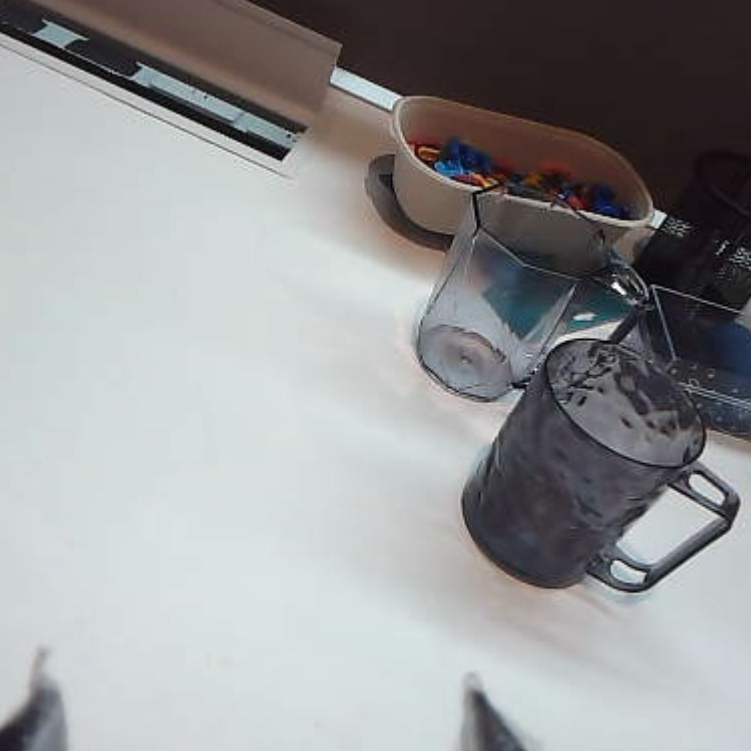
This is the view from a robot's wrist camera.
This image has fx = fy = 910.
<question>From the jaws, how far left or right is the dark mug?
Options: 5 inches right | 5 inches left</question>
<answer>5 inches right</answer>
<question>Robot, how far forward along the gripper's axis is the dark mug from your fingertips?
Options: 53 inches | 25 inches | 12 inches | 111 inches</question>
<answer>12 inches</answer>
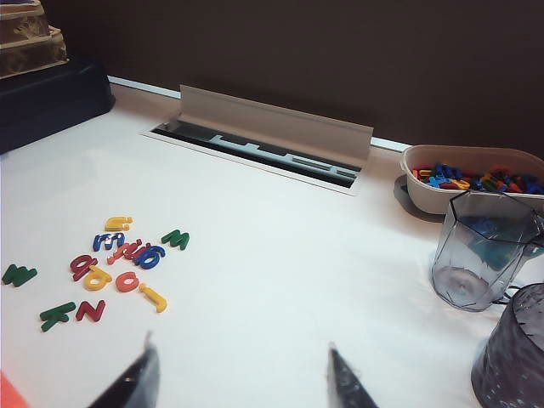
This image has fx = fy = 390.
<question>From the jaws, how far left or right is the dark textured cup @ (x=507, y=377)?
Options: 7 inches right | 7 inches left</question>
<answer>7 inches right</answer>
<question>Robot, how far forward along the gripper's axis is the dark textured cup @ (x=507, y=377) from your fingertips?
Options: 2 inches | 3 inches | 5 inches | 7 inches</question>
<answer>5 inches</answer>
